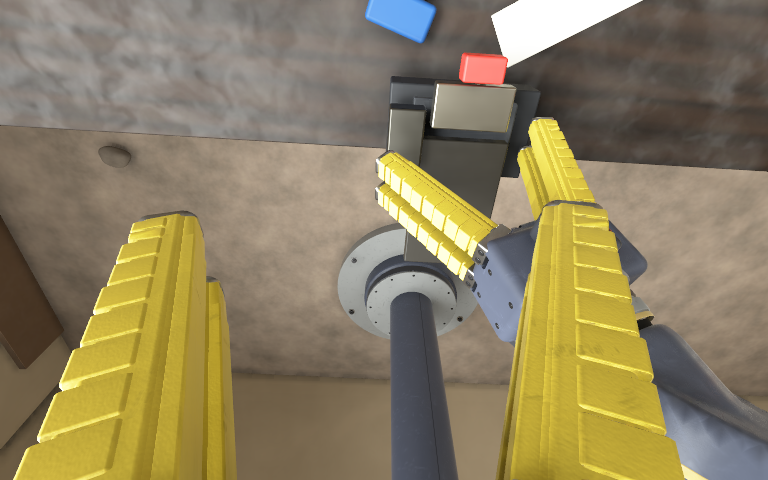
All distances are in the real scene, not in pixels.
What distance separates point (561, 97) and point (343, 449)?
1.487m

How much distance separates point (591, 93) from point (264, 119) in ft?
1.031

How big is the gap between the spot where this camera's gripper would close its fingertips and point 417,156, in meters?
0.194

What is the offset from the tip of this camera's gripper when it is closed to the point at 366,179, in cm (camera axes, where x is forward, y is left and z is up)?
(105.8, 5.1, 20.1)

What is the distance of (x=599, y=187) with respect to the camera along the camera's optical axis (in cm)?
121.4

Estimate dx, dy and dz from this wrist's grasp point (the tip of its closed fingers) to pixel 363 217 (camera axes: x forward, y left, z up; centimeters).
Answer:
(113.2, 6.5, 8.2)

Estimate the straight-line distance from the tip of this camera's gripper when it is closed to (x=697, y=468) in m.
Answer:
0.157

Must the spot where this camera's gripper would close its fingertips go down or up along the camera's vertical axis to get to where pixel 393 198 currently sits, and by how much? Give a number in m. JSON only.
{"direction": "up", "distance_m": 0.038}

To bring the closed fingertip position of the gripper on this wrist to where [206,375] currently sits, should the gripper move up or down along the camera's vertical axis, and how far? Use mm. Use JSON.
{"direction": "down", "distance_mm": 35}

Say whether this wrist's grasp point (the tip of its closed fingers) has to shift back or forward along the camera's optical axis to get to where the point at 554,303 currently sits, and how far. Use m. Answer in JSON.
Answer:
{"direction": "back", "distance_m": 0.059}

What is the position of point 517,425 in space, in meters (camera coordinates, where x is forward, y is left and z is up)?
(0.063, -0.023, -0.031)

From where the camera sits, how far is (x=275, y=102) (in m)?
0.358

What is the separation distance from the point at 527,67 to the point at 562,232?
0.939 feet

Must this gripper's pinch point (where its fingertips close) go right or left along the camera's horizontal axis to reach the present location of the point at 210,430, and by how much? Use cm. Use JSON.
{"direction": "left", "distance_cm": 4.0}

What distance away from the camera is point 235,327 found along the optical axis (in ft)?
5.129

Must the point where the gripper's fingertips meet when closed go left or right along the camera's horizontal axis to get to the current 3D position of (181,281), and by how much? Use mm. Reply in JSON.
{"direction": "left", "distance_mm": 49}

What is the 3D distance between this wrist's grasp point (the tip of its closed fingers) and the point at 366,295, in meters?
1.205

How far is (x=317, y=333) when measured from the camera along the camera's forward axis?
5.180ft

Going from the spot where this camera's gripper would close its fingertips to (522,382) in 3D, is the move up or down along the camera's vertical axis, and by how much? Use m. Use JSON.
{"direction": "down", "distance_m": 0.022}

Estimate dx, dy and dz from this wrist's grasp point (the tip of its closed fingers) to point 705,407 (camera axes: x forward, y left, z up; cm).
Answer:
(1.1, -14.1, -6.6)
